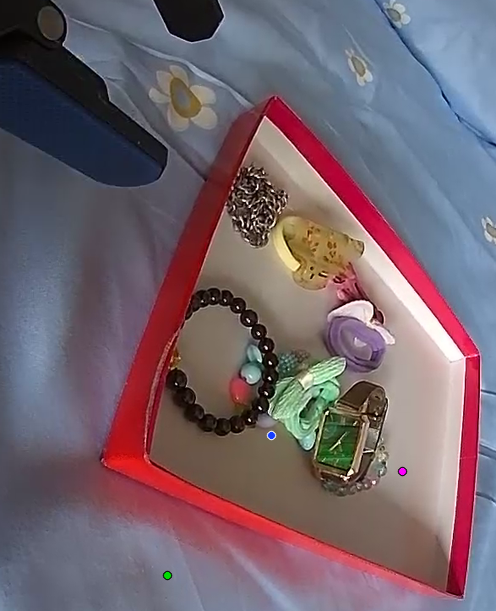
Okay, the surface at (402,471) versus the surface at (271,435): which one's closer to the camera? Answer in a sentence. The surface at (271,435) is closer.
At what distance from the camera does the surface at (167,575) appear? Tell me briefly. Depth: 171 mm.
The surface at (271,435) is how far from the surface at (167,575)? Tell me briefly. Best guess: 92 mm.
